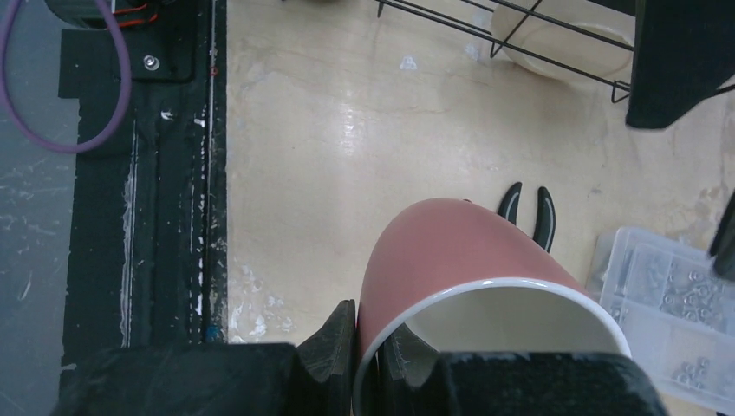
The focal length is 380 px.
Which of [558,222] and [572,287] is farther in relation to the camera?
[558,222]

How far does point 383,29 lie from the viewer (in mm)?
385

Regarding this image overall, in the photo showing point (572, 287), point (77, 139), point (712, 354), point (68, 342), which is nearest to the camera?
point (572, 287)

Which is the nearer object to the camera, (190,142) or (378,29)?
(190,142)

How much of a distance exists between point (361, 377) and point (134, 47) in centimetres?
39.0

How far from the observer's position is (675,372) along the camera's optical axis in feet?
1.171

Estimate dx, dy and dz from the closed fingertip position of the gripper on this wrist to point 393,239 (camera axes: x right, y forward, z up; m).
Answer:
(0.010, 0.002, 0.025)

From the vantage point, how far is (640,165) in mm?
396

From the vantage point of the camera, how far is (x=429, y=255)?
0.380 feet

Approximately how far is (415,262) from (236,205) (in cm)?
27.5

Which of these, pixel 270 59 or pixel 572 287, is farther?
pixel 270 59

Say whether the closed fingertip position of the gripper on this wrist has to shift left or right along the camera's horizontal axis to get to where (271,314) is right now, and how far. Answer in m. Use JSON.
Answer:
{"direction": "left", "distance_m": 0.091}

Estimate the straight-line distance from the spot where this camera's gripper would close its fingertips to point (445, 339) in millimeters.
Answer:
47

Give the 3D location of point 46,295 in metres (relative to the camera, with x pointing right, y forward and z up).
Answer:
(-0.280, 0.318, -0.070)

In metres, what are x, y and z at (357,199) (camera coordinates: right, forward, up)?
(-0.016, 0.362, 0.012)

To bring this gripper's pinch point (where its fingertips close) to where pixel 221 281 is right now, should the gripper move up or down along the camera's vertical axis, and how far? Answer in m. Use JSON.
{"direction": "down", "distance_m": 0.026}

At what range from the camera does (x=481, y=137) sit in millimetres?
381

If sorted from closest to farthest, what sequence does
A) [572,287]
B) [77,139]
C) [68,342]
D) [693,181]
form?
[572,287]
[68,342]
[77,139]
[693,181]

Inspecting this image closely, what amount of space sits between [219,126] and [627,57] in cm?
35.9

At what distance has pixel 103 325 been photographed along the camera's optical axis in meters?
0.319

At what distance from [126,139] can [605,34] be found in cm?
41.2

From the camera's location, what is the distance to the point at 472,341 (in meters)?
0.167

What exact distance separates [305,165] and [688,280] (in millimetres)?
384

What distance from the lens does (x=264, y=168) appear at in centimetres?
35.7

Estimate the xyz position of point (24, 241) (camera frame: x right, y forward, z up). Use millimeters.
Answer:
(-302, 321, -25)

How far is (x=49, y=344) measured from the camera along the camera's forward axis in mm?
313

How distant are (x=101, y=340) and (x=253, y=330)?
0.125 meters
